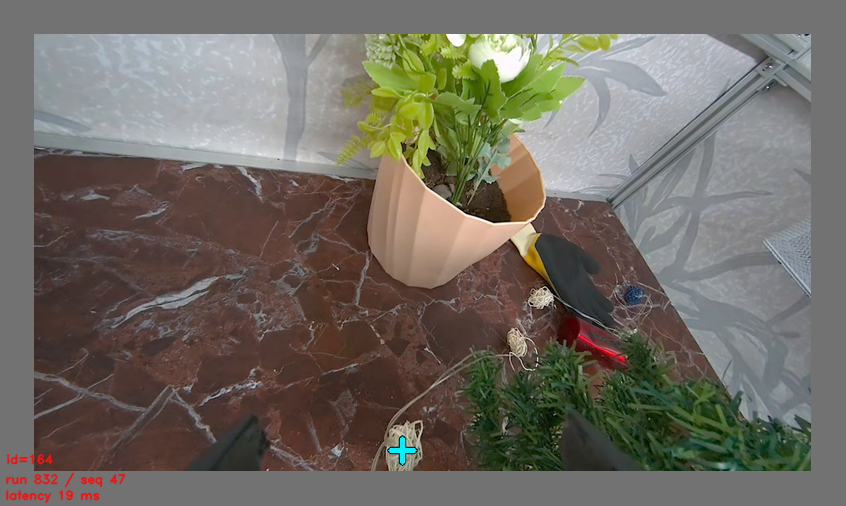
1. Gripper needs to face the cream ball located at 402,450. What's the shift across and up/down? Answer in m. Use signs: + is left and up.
0.008, -0.252
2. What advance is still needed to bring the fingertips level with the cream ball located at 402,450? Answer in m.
0.158
